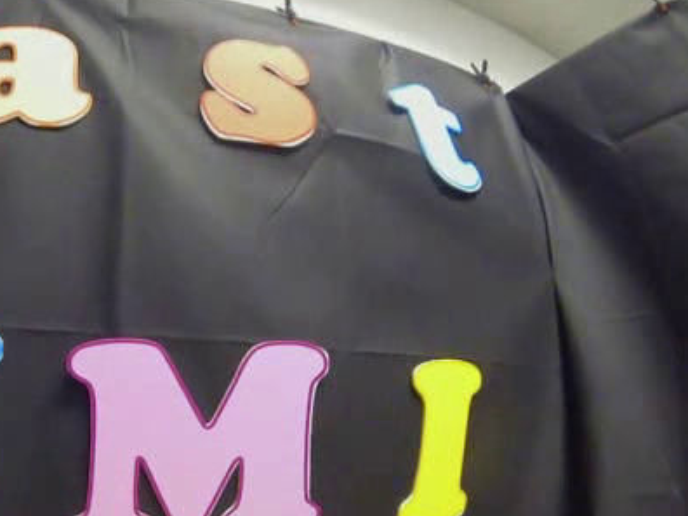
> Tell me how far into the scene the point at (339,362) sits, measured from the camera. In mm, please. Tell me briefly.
Approximately 807 millimeters.
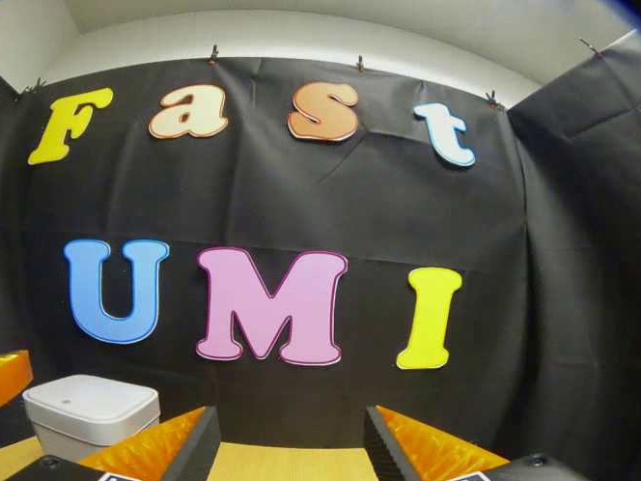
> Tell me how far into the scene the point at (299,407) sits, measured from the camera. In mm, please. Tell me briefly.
Approximately 692 millimeters.
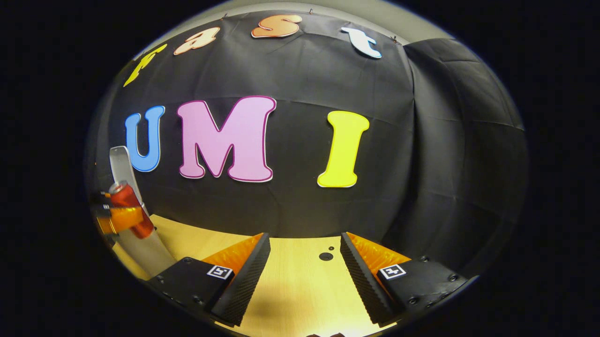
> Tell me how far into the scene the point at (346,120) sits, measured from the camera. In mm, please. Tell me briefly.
Approximately 457 millimeters.
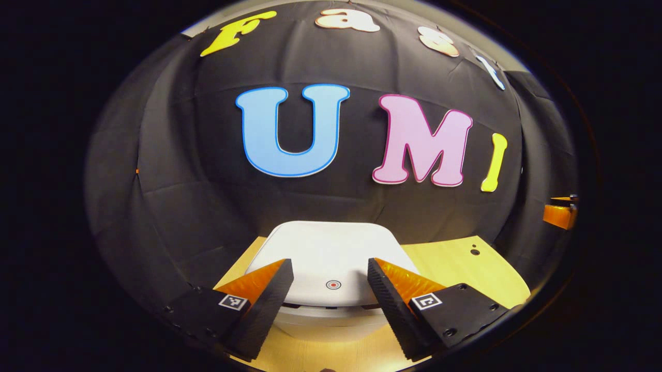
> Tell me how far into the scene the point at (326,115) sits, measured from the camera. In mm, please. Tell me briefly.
Approximately 402 millimeters.
